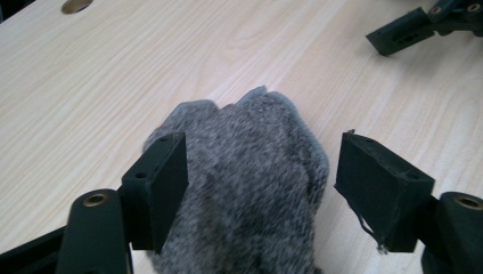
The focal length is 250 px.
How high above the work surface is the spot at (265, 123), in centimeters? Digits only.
2.3
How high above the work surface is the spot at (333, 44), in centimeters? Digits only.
0.0
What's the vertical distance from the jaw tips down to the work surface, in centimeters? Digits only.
6.3
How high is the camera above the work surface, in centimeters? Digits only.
16.6
